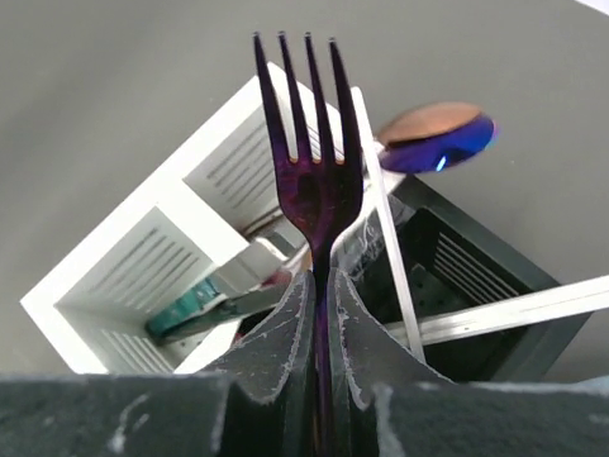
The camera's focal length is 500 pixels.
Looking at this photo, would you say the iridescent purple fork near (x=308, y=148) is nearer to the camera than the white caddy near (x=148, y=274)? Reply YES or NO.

YES.

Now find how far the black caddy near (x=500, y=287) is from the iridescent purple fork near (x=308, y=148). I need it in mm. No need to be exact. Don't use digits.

One hundred sixty-one millimetres.

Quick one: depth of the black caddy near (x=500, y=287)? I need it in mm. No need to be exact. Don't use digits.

Two hundred forty-eight millimetres.

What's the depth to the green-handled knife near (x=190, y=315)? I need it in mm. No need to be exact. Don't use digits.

Two hundred ninety millimetres.

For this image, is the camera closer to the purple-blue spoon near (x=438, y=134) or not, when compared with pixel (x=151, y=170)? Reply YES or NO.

YES.

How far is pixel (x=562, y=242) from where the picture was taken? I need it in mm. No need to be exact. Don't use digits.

Three hundred forty-nine millimetres.

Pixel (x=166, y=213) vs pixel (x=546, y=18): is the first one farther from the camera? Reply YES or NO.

NO.

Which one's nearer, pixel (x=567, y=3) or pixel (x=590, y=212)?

Pixel (x=590, y=212).

